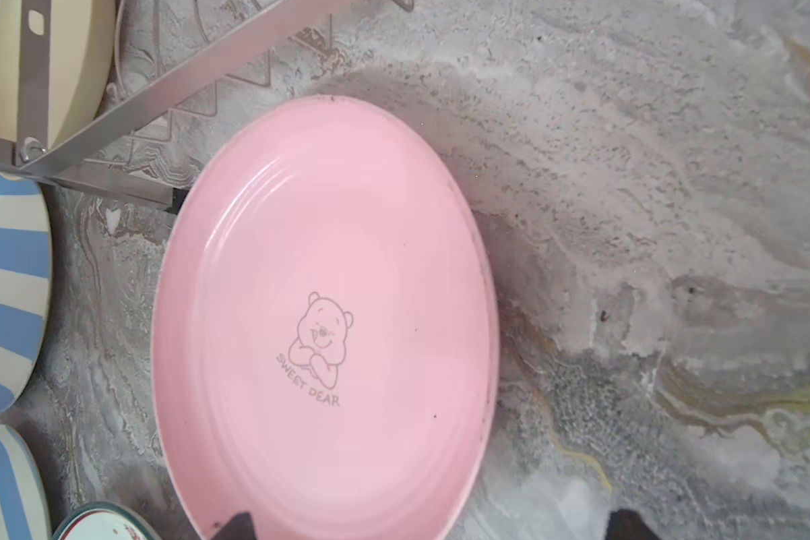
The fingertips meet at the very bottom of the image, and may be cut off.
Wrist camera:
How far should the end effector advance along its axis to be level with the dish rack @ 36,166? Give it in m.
0.146
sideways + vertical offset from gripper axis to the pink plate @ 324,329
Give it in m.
left by 0.048, down by 0.033
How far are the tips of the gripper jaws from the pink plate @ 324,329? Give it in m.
0.139
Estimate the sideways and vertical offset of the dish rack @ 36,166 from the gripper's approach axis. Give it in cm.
left by 17.6, up by 3.7
